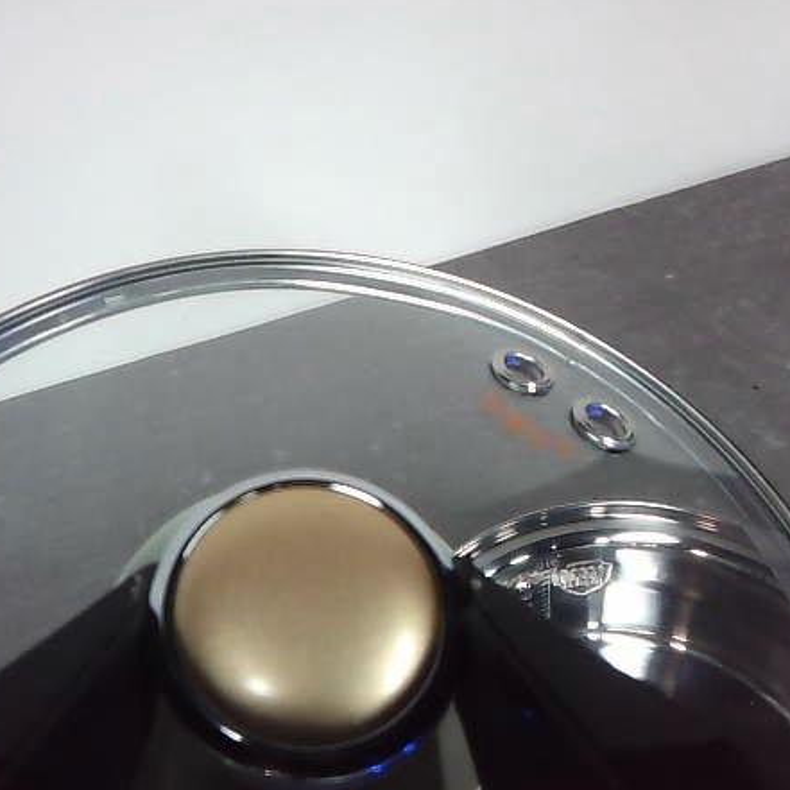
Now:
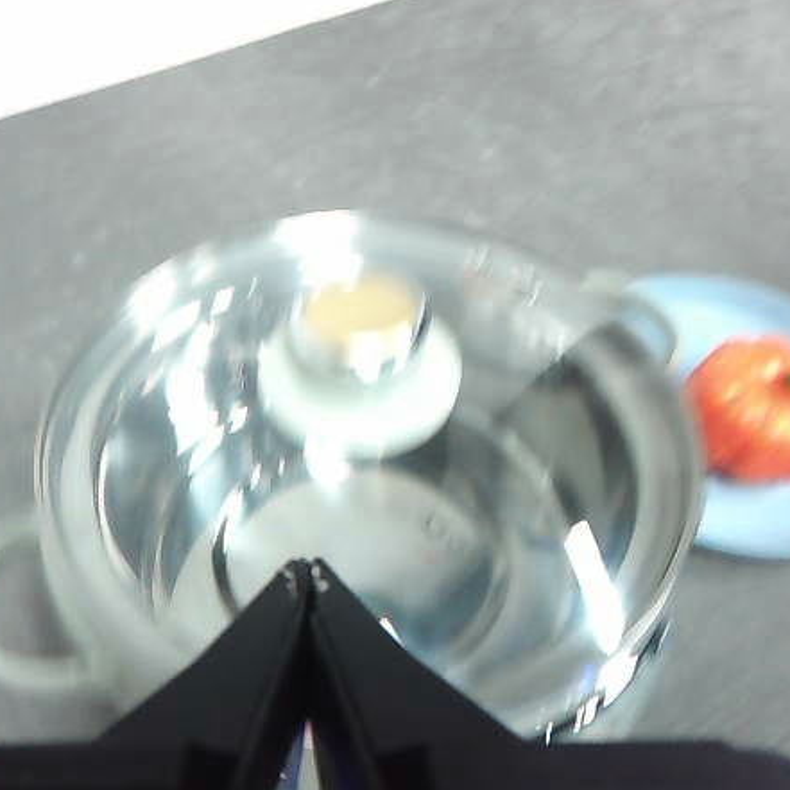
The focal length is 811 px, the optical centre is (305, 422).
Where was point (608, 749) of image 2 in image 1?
on the gripper
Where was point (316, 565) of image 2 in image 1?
on the gripper
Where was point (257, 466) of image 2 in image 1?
hidden
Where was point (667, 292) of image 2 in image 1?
out of view
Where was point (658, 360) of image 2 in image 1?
out of view
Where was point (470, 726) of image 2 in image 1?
on the gripper
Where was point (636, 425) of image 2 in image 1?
out of view
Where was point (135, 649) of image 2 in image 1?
out of view
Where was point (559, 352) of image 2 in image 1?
out of view
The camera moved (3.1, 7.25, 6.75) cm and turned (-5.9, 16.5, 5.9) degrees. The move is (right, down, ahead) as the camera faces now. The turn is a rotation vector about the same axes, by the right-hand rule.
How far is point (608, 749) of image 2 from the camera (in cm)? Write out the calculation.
Match in image 1: it moves with the camera, so can't triangulate
Depth ≈ 5.7 cm
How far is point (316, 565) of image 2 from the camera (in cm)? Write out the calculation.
Match in image 1: it moves with the camera, so can't triangulate
Depth ≈ 13.3 cm
